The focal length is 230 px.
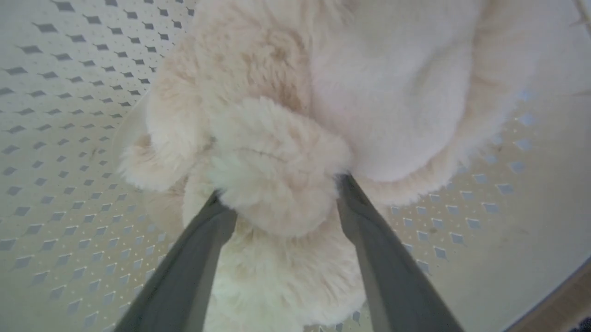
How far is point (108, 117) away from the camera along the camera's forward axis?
184 mm

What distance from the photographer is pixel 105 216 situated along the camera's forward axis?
0.17 metres

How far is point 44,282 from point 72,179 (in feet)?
0.24

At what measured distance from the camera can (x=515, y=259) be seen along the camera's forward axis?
9.9cm

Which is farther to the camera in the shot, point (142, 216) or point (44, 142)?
point (142, 216)

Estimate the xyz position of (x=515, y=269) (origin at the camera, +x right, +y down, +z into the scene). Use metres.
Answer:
(0.101, 0.050, 0.096)

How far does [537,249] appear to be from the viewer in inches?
3.72

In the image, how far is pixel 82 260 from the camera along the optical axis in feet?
0.47

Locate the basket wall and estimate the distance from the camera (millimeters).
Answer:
[55, 139], 150 millimeters

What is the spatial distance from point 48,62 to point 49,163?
0.08m

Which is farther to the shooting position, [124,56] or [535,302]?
[124,56]

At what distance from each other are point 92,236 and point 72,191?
3.6cm

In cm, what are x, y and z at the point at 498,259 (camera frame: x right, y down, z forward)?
(9.9, 4.8, 10.4)

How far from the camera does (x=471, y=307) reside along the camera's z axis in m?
0.10

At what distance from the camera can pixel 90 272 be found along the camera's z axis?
14.5 cm

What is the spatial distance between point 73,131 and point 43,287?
10.5 cm

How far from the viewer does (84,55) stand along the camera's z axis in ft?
0.41

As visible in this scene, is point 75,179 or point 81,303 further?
point 75,179

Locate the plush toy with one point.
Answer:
[276,166]
